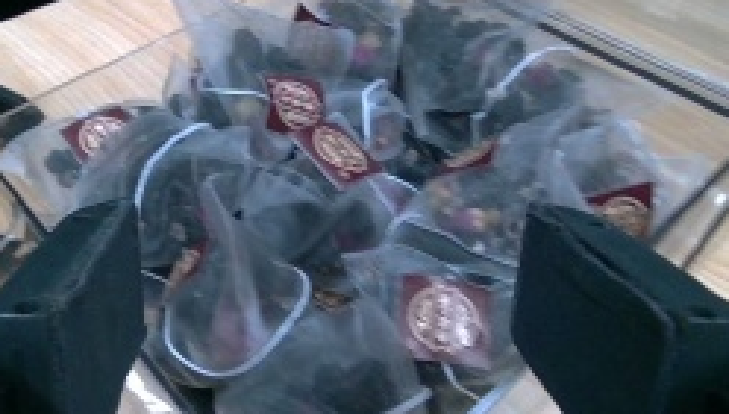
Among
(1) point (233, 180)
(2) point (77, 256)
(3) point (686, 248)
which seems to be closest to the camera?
(2) point (77, 256)

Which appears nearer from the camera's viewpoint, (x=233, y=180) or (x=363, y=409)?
(x=363, y=409)

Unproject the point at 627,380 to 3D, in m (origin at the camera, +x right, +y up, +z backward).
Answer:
(0.031, -0.021, -0.080)

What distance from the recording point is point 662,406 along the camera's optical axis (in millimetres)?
75

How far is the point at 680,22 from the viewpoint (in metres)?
0.366

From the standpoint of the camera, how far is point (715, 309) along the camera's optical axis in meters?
0.075

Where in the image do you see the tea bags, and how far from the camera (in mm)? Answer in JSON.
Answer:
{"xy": [345, 236], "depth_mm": 161}

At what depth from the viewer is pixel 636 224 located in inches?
6.92

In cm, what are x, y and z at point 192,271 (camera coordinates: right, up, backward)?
(-4.0, -1.5, -14.6)

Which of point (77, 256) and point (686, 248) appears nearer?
point (77, 256)

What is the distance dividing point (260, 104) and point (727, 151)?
4.81 inches

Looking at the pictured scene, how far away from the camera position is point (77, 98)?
17.9 centimetres

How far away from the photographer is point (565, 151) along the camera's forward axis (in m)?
0.167

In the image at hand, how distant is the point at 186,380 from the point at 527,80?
0.131 meters

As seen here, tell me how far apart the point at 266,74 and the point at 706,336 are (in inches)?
5.31

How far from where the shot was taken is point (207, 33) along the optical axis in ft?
0.568

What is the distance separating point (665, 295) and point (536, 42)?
0.450 ft

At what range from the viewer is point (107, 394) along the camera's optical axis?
0.080 meters
